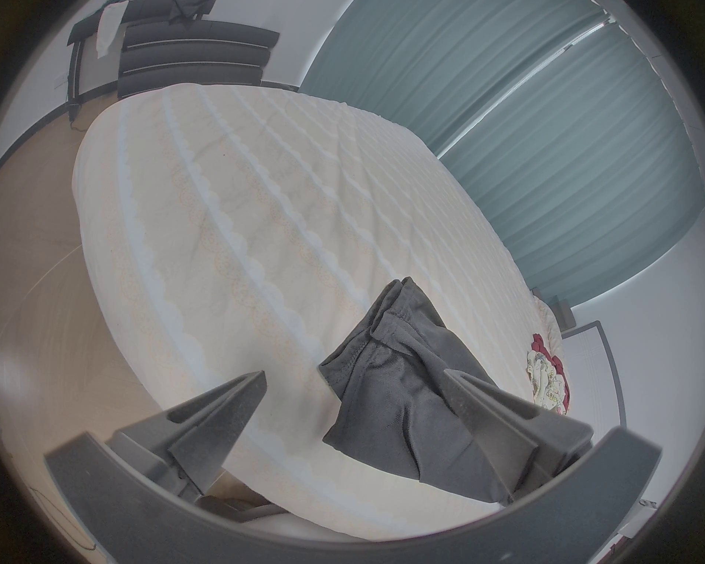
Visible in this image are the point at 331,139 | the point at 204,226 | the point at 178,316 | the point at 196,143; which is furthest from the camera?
the point at 331,139

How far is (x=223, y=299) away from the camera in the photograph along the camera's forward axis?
0.13 m

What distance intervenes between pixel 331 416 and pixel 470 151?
1.68m

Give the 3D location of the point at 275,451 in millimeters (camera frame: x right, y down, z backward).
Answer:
(-56, 123, -105)

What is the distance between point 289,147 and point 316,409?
13.59 inches

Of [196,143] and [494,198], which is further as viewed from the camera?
[494,198]

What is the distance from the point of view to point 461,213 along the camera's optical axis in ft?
2.17

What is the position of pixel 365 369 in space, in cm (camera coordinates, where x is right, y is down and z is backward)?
(1.1, 7.6, -15.9)

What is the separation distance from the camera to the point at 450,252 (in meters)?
0.41

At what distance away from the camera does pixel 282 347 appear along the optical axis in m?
0.14

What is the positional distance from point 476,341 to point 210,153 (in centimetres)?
51.4

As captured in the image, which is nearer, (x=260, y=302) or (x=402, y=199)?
(x=260, y=302)

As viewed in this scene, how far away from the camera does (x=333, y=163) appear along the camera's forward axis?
0.990 feet

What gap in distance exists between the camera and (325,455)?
0.394ft

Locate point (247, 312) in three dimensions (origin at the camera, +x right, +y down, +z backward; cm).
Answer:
(-8.3, 2.4, -14.0)

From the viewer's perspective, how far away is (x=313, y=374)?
147mm

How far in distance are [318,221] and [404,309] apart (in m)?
0.14

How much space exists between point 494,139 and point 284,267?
1.65 meters

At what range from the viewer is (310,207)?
0.23m

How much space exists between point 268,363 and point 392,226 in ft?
0.89

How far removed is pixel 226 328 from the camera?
0.12 m

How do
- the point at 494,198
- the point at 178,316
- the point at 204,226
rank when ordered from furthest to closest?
the point at 494,198
the point at 204,226
the point at 178,316

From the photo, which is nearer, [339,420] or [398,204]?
[339,420]
